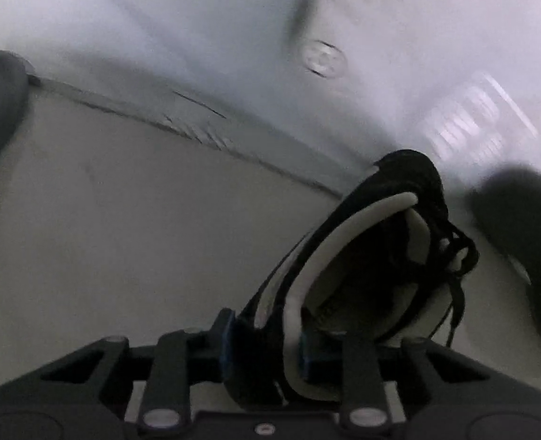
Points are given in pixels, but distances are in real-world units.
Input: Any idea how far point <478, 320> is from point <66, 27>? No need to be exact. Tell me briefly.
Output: Between point <478, 320> and point <66, 27>, the distance is 43 cm.
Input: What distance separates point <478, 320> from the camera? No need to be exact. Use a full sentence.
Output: In this image, the depth of point <478, 320> is roughly 25 cm.
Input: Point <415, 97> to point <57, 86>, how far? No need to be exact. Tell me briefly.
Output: The distance of point <415, 97> from point <57, 86> is about 31 cm.
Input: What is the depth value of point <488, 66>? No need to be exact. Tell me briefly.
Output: Point <488, 66> lies at roughly 22 cm from the camera.
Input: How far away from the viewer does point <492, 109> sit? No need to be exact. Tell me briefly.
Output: The camera is separated from point <492, 109> by 25 cm.
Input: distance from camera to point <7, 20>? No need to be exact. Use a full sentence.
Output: From where the picture was taken, point <7, 20> is about 22 cm away.
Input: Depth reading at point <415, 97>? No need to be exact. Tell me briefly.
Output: The distance from the camera to point <415, 97> is 26 cm.
